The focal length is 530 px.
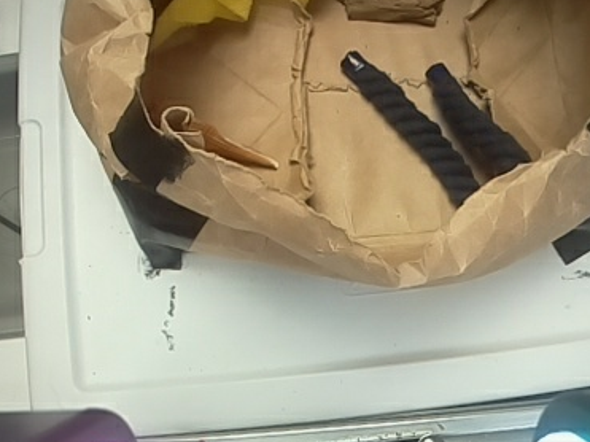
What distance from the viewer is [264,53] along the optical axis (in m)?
0.313

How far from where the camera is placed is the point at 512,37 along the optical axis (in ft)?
0.981

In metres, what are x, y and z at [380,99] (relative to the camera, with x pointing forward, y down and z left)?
(0.296, -0.068, -0.048)

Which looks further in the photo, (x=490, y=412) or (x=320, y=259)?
(x=490, y=412)

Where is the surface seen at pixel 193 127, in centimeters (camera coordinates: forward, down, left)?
(29.3, -5.1, 5.6)

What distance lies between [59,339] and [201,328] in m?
0.084

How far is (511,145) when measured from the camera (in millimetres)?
272

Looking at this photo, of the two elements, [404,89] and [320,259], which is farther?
[404,89]

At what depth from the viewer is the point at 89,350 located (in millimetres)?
298

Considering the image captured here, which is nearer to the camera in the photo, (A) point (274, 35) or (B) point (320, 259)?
(B) point (320, 259)

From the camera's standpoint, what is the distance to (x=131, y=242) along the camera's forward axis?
30.7cm

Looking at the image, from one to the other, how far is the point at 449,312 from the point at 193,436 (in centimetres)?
15.7

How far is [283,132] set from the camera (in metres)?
0.304

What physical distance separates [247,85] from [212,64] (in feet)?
0.080

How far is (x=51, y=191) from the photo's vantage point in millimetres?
317

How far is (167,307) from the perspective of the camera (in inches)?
11.72

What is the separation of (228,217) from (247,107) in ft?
0.464

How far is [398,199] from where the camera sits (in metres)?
0.293

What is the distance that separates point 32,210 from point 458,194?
0.815ft

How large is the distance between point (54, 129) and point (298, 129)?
0.149 metres

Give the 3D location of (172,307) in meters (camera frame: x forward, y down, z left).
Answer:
(0.297, 0.049, 0.070)
